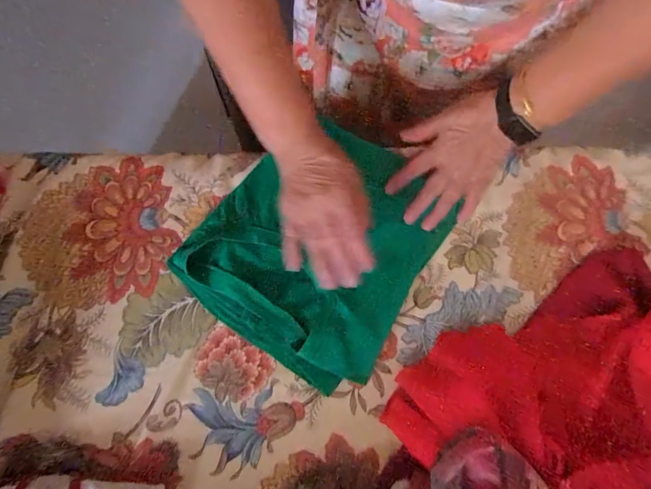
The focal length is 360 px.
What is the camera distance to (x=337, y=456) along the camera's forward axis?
1.310ft

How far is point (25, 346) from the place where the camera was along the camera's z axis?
0.413 metres

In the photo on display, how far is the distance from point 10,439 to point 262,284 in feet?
1.029

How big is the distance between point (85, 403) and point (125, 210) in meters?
0.229

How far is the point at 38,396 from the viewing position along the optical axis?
40.4 cm

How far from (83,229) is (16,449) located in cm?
24.7

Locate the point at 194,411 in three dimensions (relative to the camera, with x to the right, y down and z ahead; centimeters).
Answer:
(-15.0, 19.0, 41.2)

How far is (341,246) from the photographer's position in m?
0.376

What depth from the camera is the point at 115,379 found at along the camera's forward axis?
1.370 ft

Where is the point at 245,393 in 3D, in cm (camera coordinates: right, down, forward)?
(-9.2, 17.1, 41.4)

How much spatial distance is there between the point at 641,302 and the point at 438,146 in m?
0.304

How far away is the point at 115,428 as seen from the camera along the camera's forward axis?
0.401 metres

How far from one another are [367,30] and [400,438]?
493 millimetres

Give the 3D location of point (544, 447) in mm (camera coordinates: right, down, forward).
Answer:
(217, 200, 356)

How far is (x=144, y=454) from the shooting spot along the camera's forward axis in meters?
0.394

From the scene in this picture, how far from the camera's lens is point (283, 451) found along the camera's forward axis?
1.315ft

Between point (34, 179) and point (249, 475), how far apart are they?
0.441m

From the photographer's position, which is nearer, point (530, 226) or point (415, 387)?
point (415, 387)

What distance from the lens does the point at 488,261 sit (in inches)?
17.39

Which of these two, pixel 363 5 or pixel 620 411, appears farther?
pixel 363 5

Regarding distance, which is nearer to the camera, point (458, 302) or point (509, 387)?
point (509, 387)
